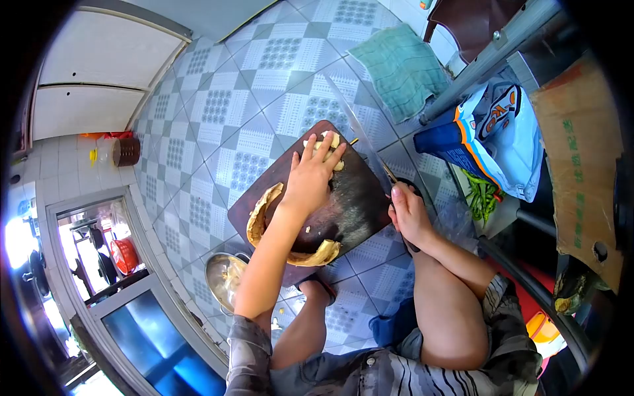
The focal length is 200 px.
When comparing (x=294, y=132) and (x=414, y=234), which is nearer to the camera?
(x=414, y=234)

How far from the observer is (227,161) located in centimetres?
65.6

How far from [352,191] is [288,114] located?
1.109 feet

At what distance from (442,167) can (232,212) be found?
1.950 ft

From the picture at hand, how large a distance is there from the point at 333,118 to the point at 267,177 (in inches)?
10.19

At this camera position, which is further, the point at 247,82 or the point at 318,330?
the point at 247,82

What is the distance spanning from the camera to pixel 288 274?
491 millimetres

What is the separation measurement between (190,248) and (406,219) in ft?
2.997

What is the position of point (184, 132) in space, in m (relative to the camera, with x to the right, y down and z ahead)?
(-0.582, -0.303, 0.688)

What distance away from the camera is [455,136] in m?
0.279

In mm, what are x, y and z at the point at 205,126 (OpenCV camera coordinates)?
(-444, -301, 654)

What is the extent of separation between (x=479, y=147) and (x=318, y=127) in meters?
0.310

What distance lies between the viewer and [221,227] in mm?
720

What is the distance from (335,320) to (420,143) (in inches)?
26.20

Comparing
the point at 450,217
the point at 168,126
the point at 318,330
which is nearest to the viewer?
the point at 318,330

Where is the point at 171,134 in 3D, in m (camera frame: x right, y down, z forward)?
(-0.686, -0.318, 0.712)

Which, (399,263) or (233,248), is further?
(233,248)

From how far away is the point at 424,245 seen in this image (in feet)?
1.014

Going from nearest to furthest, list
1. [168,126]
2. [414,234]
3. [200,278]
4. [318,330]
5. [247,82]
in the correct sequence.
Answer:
1. [414,234]
2. [318,330]
3. [247,82]
4. [168,126]
5. [200,278]

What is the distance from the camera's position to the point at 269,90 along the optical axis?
574mm

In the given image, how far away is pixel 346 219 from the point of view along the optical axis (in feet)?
1.421

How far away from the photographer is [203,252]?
77.9 cm

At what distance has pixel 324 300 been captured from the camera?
589 millimetres
